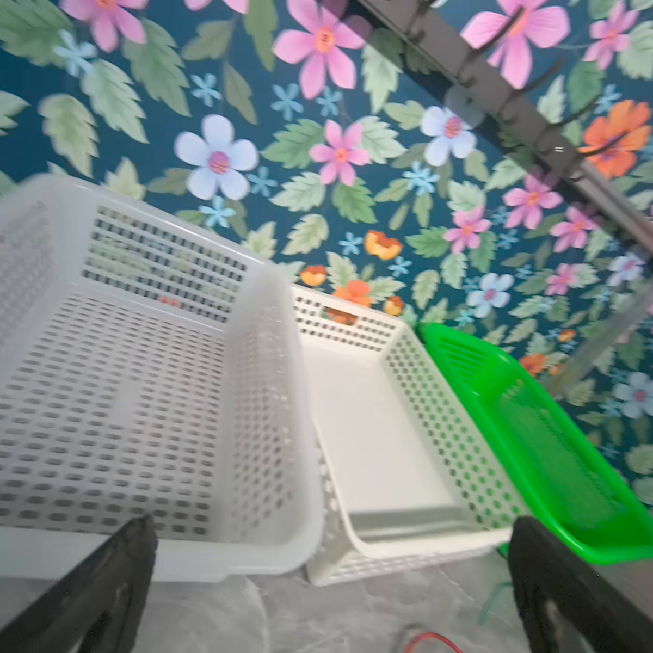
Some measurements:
lateral gap from the gripper to the white basket @ x=71, y=384 (inches): left by 9.3
forward reach from the jaw tips to the white basket @ x=71, y=384 (inches): 8.1
